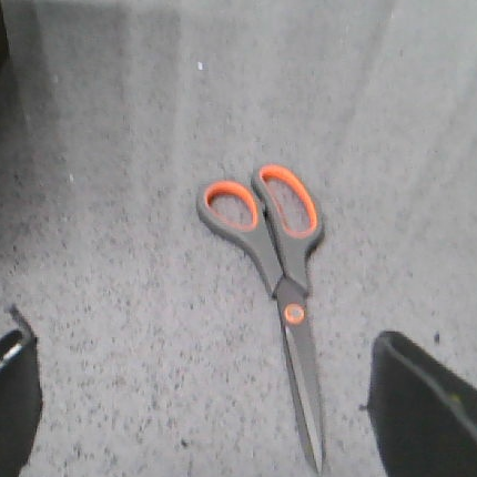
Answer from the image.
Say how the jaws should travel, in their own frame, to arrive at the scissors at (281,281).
right 42 millimetres, down 73 millimetres and forward 183 millimetres
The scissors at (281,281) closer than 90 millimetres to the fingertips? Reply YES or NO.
NO
